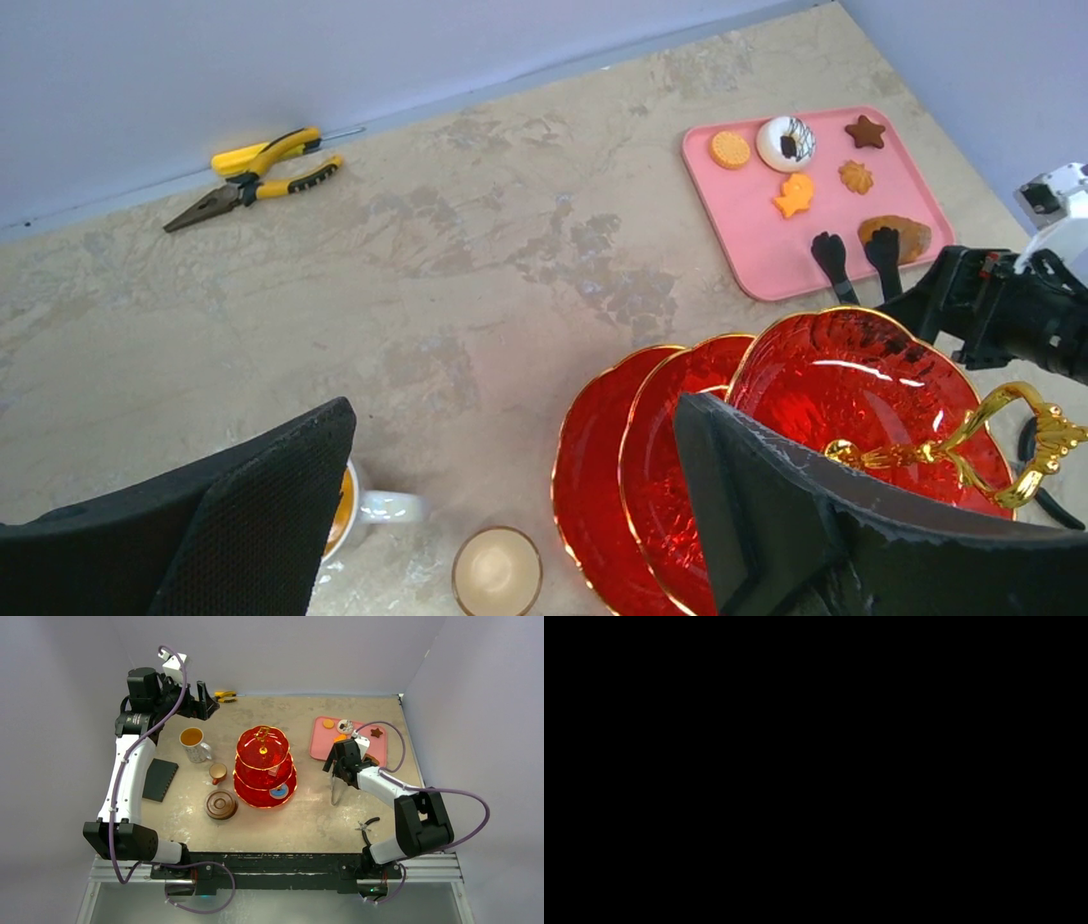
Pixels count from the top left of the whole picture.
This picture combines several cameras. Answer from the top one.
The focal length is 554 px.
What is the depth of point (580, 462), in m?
0.455
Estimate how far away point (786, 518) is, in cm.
8.7
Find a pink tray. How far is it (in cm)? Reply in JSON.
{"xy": [744, 245], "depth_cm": 59.7}
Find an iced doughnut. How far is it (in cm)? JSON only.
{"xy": [787, 142], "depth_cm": 62.8}
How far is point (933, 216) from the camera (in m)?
0.669
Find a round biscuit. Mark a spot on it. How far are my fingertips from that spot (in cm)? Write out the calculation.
Where the fingertips would meet: at (523, 406), depth ≈ 14.8 cm
Round biscuit: at (730, 150), depth ≈ 63.1 cm
Ahead = object depth - fingertip depth = 63.1 - 14.8 = 48.3 cm
Right of the fingertips ≈ 21.2 cm
Down from the fingertips ≈ -21.1 cm
Distance = √(ahead² + right² + down²) = √(48.3² + 21.2² + (-21.1)²) = 56.8 cm
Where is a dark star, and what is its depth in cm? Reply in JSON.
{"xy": [869, 132], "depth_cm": 68.8}
